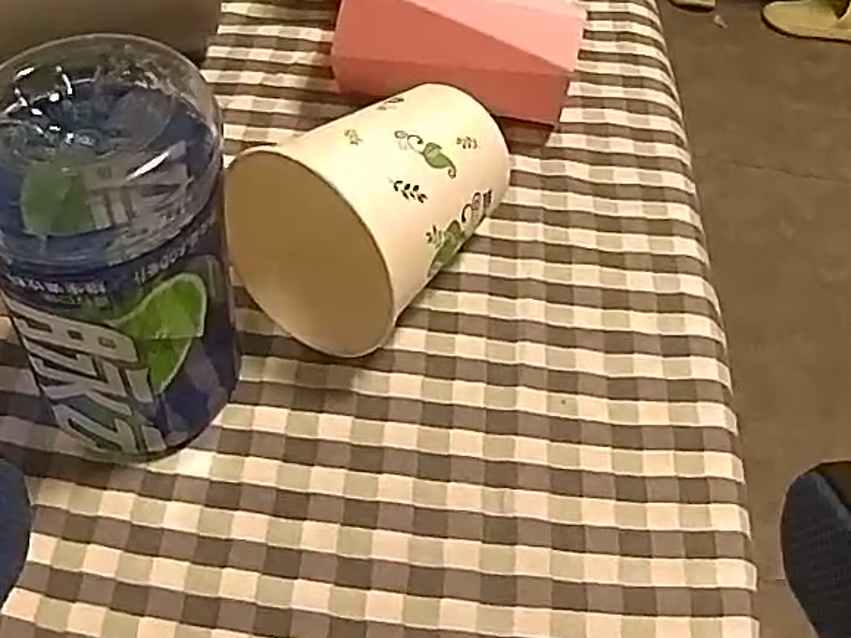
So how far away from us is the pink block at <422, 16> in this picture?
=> 35.3 centimeters.
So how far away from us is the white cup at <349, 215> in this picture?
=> 25.4 centimeters.
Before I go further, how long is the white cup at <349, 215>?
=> 9.8 centimeters.
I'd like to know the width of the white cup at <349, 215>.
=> 6.1 centimeters.
